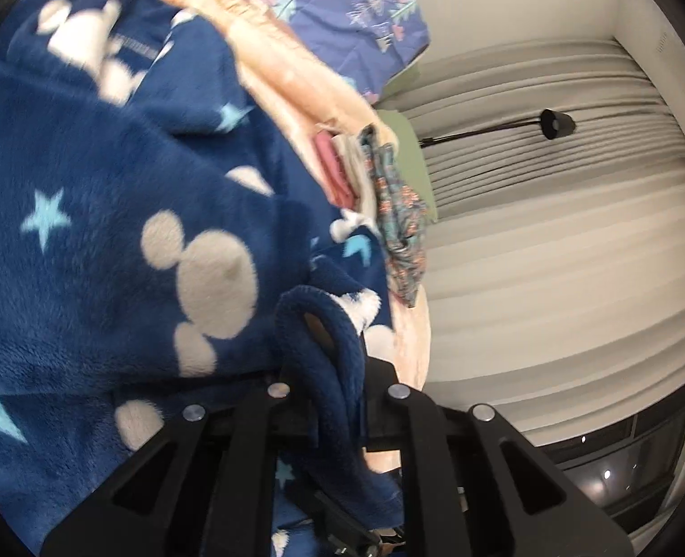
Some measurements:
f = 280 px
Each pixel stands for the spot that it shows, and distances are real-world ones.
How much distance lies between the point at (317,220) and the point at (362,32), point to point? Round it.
about 93 centimetres

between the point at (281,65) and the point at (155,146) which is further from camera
the point at (281,65)

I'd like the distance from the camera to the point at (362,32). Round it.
about 69 centimetres

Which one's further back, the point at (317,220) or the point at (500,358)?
the point at (500,358)

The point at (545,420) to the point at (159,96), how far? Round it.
about 140 centimetres

